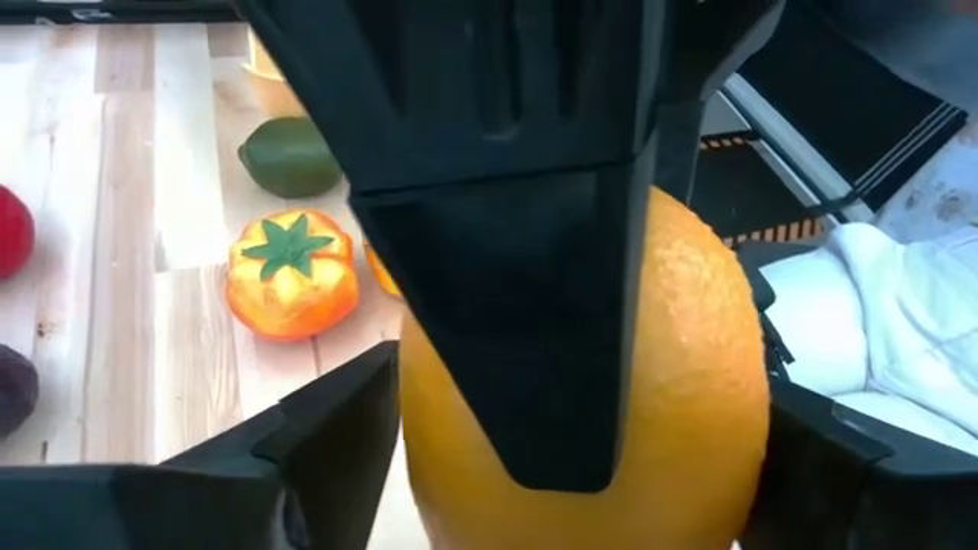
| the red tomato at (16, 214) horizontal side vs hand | left |
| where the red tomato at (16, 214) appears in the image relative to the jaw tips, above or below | above |
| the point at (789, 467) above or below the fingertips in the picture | below |
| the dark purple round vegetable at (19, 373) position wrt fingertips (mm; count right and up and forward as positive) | -246, -71, +115 |
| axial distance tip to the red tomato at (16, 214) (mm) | 183 |
